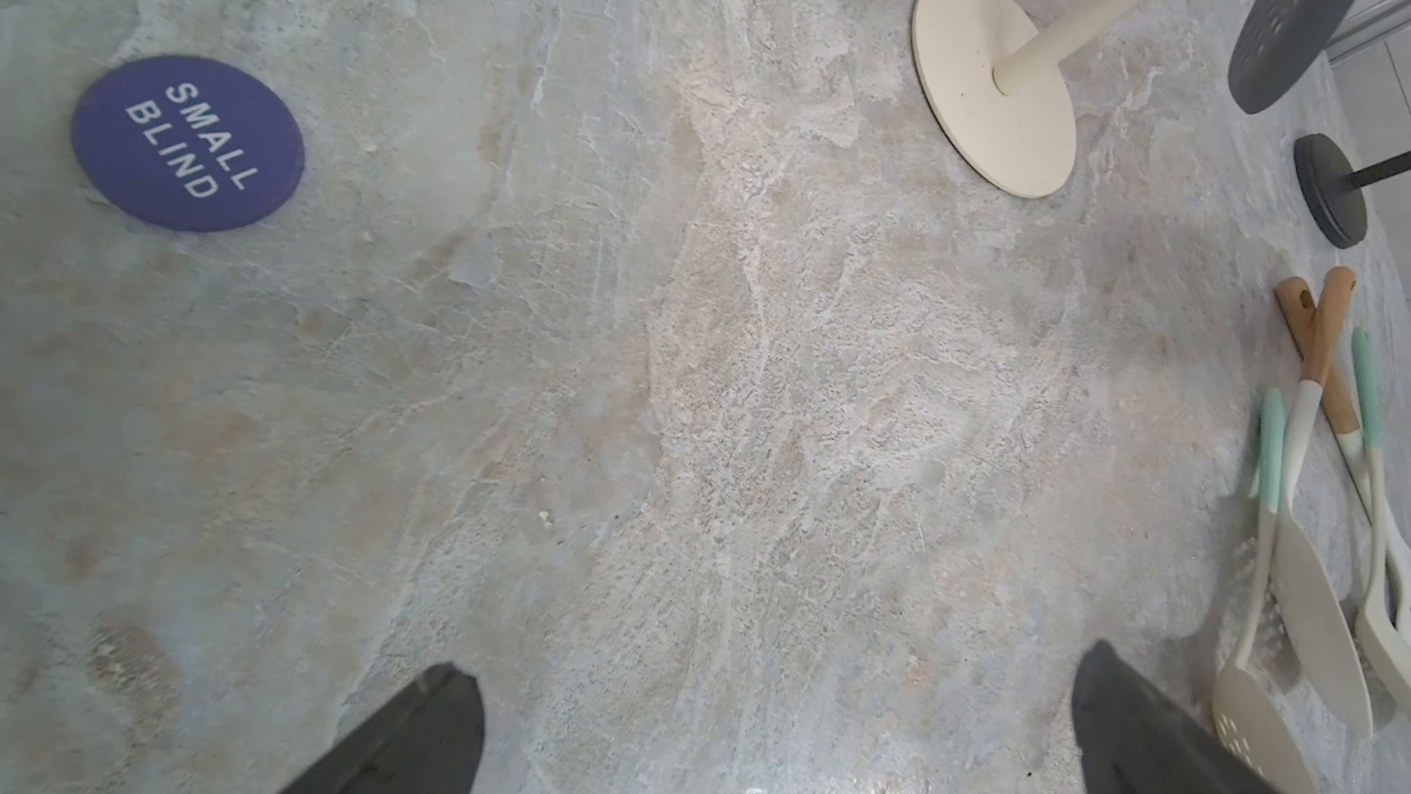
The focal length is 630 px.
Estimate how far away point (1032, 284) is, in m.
0.355
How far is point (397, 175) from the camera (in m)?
0.199
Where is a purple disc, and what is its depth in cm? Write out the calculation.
Pixel: (185, 138)
Edge pixels: (187, 56), (187, 230)
Span in pixels = 230 − 56 = 174 px
Real span ≈ 4.8 cm
Distance from the camera = focal length × real span ÷ span in pixels = 630 × 4.8 ÷ 174 = 17.4 cm
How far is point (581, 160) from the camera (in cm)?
23.3
